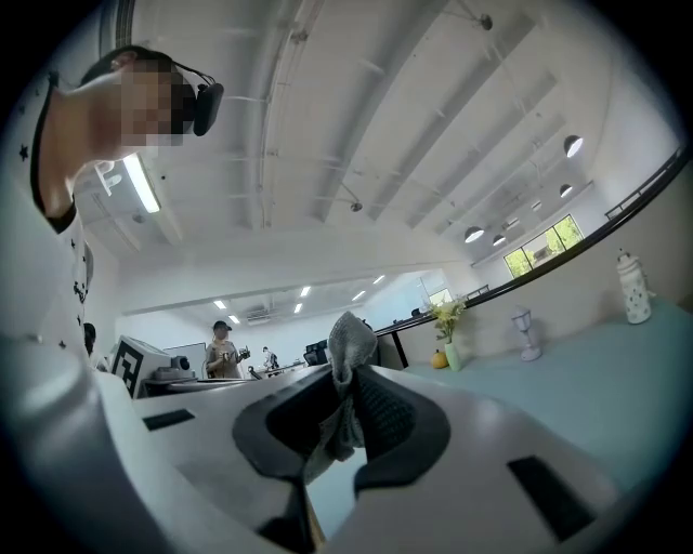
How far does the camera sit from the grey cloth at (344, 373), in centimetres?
around 9.0 centimetres
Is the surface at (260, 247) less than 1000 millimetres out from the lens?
no
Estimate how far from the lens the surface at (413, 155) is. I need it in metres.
around 2.601 metres
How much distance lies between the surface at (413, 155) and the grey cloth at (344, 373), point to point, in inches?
around 149.7 inches
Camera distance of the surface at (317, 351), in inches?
around 121.1 inches
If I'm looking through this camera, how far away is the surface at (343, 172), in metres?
around 2.349 metres
